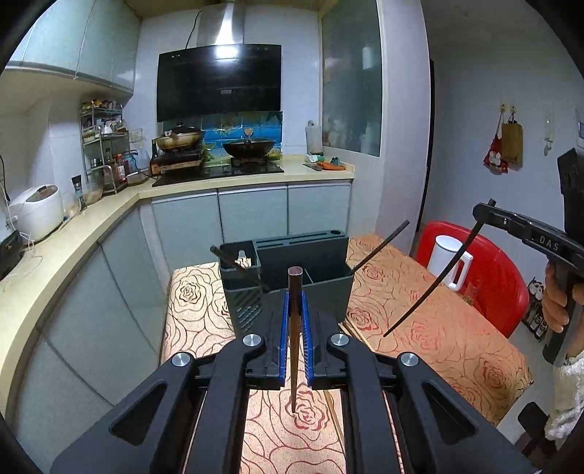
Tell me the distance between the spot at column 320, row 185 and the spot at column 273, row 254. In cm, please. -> about 94.3 cm
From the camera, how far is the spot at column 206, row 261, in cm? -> about 123.2 cm
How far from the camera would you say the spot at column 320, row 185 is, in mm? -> about 1206 mm
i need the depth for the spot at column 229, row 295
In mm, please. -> about 307 mm
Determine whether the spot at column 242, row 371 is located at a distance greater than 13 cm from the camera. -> no
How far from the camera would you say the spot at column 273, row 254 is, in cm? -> about 34.4 cm
